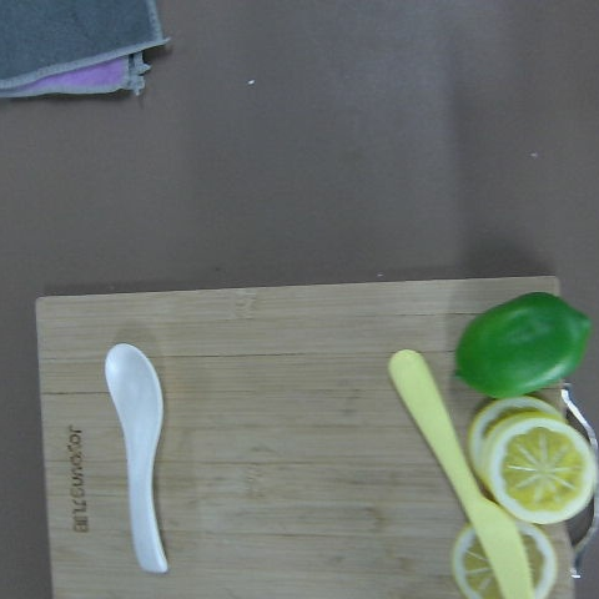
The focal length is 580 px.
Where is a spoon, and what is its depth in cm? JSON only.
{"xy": [134, 386], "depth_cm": 36.3}
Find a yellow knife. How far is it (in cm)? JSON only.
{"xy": [494, 524], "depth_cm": 32.9}
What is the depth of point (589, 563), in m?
0.35
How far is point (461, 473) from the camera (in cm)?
33.2
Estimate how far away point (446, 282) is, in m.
0.34
